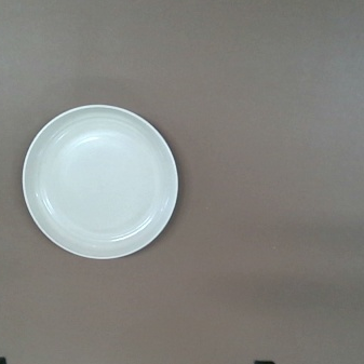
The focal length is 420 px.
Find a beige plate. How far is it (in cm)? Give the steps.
Pixel: (100, 183)
Edges: (22, 182), (178, 182)
Size in pixels = 178 - 22 = 156 px
Actual size ≈ 20.1 cm
Depth = focal length × actual size / size in pixels = 420 × 20.1 / 156 = 54.1 cm
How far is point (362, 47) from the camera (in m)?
0.514
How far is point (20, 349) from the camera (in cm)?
61.4
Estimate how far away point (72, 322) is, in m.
0.603
